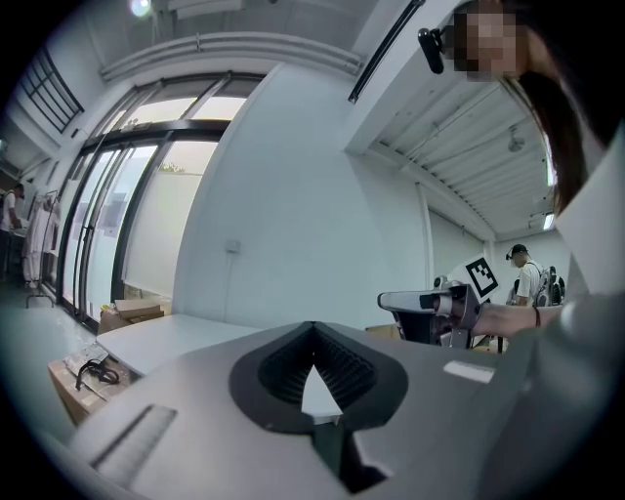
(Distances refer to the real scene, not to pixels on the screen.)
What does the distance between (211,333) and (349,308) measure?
934 mm

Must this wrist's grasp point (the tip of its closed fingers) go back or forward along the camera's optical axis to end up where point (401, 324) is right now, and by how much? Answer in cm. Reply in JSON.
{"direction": "forward", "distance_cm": 9.5}

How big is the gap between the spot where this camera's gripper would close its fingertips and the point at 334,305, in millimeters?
1024

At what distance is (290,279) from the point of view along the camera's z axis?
1.003 metres

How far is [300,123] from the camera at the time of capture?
4.315ft

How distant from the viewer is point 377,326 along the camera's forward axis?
1117 mm

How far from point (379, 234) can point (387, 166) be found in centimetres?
95.6

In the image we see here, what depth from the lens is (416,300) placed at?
174 mm

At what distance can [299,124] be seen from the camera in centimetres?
130.9

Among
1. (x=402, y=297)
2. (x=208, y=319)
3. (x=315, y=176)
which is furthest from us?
(x=315, y=176)

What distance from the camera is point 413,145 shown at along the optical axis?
4.452 feet

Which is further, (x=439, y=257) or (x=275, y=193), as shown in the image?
(x=439, y=257)

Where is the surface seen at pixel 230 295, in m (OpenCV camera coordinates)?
(-0.531, 0.306, 0.879)

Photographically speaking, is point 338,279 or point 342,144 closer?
point 338,279

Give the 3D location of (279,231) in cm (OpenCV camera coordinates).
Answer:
(-22.9, -12.5, 104.6)

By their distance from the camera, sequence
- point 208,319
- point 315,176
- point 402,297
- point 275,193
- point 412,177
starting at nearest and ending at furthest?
point 402,297 < point 208,319 < point 275,193 < point 315,176 < point 412,177

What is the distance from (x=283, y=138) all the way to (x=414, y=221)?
65.58 inches

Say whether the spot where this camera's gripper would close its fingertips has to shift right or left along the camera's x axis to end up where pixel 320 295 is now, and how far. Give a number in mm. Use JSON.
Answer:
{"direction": "right", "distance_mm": 59}

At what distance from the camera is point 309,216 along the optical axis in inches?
44.50

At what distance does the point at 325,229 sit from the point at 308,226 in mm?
143

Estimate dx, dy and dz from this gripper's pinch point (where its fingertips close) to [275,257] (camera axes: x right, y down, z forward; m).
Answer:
(-0.256, 0.003, 0.896)

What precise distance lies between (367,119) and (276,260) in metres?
1.433

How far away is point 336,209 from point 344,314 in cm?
85.5

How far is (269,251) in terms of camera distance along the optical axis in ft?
3.283

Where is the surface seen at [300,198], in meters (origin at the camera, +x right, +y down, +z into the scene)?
(-0.090, -0.404, 1.138)

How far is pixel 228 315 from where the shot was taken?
847 mm

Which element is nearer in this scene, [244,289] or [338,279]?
[244,289]
